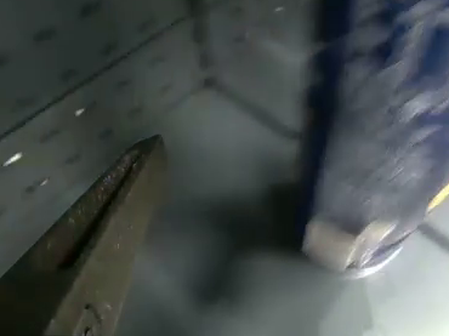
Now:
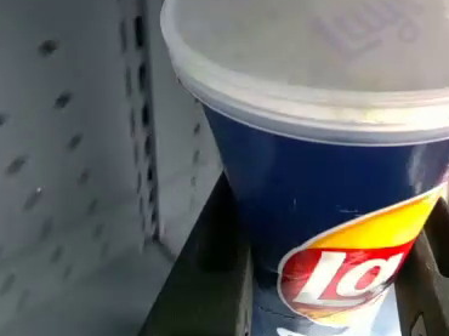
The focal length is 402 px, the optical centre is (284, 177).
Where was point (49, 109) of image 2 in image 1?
out of view
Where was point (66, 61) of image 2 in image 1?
out of view
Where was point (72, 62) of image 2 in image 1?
out of view
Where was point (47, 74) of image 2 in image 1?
out of view
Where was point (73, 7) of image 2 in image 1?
out of view
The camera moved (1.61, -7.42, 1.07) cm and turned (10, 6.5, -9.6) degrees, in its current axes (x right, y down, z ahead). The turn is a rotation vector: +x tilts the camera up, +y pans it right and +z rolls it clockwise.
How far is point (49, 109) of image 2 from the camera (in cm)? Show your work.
Same point in image 1: out of view, so can't triangulate
Depth by eye ~ 14.2 cm
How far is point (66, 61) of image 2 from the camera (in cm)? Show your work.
Same point in image 1: out of view, so can't triangulate
Depth by eye ~ 13.4 cm
